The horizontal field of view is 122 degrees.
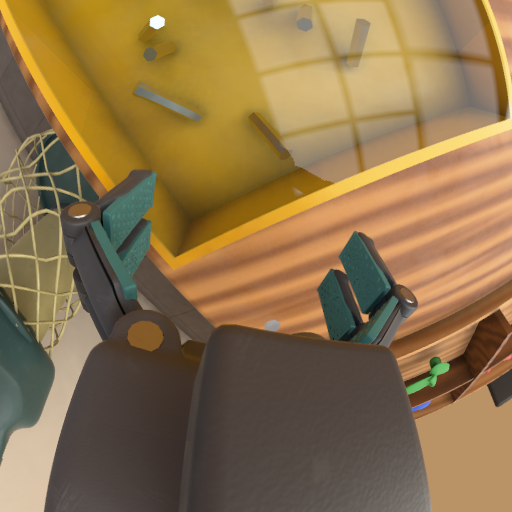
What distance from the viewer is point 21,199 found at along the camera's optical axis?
2.313 ft

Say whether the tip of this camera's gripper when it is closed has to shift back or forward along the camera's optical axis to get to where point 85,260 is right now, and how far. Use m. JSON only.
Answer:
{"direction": "back", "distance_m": 0.074}

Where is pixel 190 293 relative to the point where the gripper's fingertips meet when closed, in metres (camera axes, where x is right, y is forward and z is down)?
(-0.074, 0.144, 0.055)

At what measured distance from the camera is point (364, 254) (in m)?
0.12

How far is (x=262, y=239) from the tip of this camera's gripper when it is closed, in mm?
98

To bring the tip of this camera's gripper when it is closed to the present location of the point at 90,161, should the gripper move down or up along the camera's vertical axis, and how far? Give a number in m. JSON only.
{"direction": "up", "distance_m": 0.051}

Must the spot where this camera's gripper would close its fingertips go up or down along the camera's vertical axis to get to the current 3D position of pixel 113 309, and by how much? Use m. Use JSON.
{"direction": "down", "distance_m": 0.024}

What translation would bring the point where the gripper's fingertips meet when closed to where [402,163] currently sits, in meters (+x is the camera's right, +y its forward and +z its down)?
(0.097, -0.011, -0.048)

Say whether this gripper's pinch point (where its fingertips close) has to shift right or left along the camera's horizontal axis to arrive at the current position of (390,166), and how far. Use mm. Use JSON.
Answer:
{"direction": "right", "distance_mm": 88}

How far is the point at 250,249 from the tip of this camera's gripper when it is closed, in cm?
10.5

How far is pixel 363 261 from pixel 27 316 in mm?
686

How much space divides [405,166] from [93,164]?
0.20m

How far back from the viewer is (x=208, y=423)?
2.0 centimetres

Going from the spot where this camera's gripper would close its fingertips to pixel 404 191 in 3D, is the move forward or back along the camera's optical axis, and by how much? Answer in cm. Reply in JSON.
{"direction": "forward", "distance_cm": 6.2}

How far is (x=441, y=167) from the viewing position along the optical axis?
0.18 meters

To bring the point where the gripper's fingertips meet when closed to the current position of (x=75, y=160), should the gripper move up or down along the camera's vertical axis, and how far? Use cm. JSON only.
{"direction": "up", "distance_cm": 8.3}

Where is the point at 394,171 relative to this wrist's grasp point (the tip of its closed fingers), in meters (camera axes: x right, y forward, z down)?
(0.092, -0.007, -0.043)

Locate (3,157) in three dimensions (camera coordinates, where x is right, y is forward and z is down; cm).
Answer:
(-118.0, 60.7, -46.0)

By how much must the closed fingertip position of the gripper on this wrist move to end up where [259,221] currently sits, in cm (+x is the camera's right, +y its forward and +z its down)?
(0.7, 1.7, -1.2)

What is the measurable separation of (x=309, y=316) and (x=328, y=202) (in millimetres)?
161
